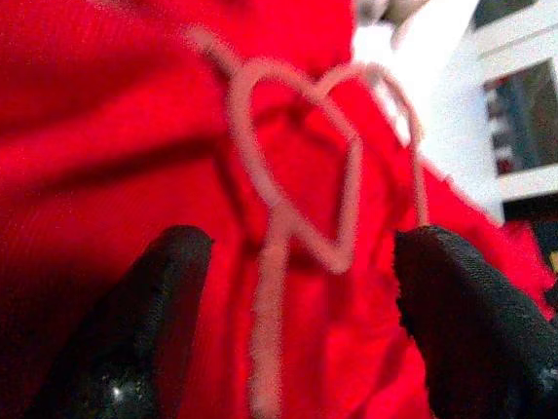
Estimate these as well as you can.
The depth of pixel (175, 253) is 82 mm.
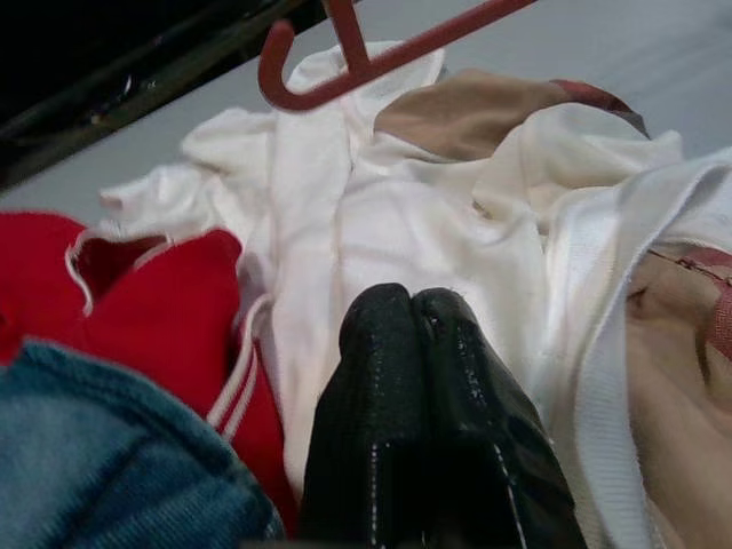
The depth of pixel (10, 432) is 112 mm.
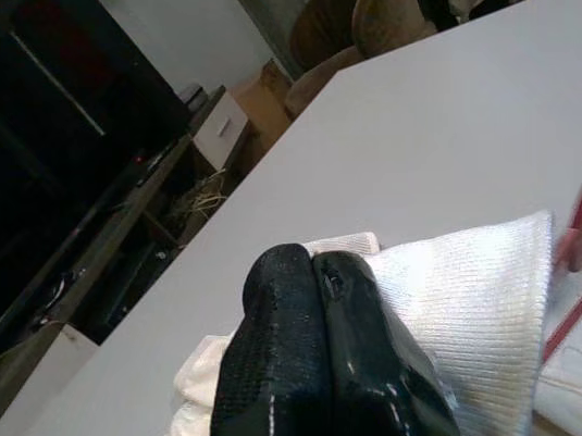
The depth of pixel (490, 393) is 77 mm.
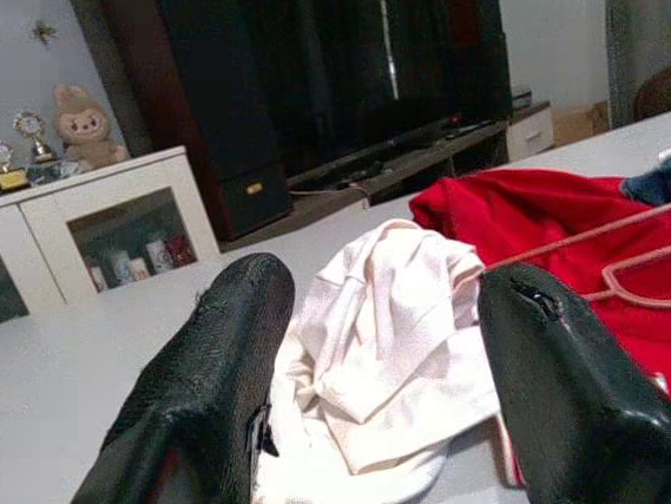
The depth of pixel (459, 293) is 303 mm.
